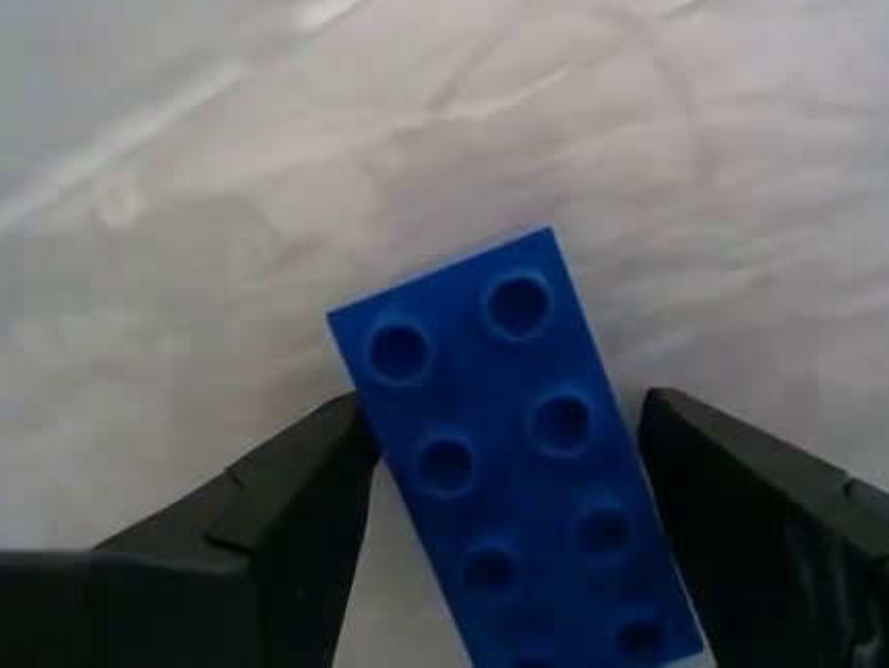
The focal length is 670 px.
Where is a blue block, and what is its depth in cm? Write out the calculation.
Pixel: (466, 346)
Opposite edges: (414, 520), (628, 437)
Size in pixels = sqrt((628 - 414)^2 + (520 - 437)^2) = 230 px
True size: about 3.1 cm
Distance from the camera = focal length * true size / size in pixels = 670 * 3.1 / 230 = 9.0 cm
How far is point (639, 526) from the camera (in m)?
0.091
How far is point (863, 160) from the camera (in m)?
0.097
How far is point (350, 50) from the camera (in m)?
0.098
